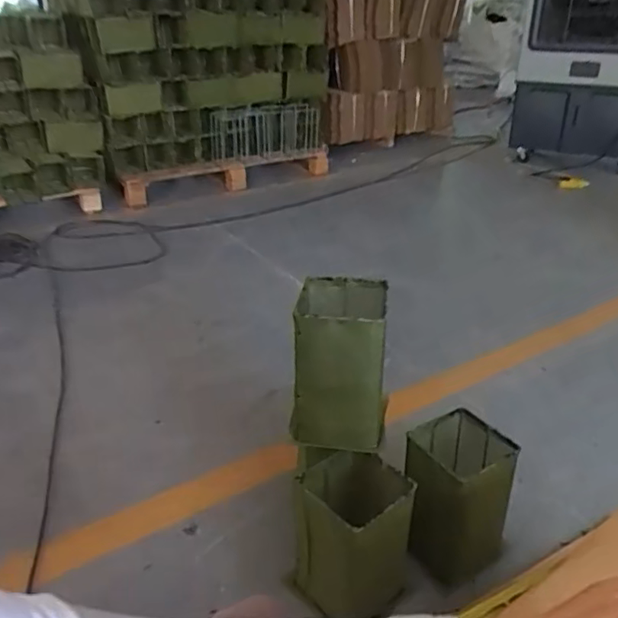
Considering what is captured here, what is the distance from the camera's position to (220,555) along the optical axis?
111.3cm

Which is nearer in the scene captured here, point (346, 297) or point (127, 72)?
point (346, 297)

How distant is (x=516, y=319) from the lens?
6.249ft

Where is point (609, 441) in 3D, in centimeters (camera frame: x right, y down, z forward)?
(67.0, 29.6, 129.7)

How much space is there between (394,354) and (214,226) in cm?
125.3

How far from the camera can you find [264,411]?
1491 mm

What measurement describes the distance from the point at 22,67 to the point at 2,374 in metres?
1.50

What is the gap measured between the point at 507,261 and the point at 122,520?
56.19 inches

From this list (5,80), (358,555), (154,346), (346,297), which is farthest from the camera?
(5,80)

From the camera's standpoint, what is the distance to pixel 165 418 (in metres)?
1.45

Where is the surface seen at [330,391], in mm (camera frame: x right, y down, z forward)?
(36, 138, 968)

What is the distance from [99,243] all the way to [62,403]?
3.779 feet

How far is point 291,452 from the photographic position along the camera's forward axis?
1.29m

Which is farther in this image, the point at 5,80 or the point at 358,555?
the point at 5,80

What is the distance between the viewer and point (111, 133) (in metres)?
2.62

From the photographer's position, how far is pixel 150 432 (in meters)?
1.43

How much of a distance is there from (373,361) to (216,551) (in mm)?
520

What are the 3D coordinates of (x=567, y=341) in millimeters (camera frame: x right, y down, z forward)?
(741, 93, 1667)

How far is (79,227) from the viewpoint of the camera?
2.55 meters

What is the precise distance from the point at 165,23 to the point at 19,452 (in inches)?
81.99

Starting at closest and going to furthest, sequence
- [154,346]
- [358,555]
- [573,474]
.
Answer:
[358,555], [573,474], [154,346]

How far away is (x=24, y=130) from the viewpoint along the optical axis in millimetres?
2571

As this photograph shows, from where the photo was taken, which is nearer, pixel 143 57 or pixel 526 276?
pixel 526 276
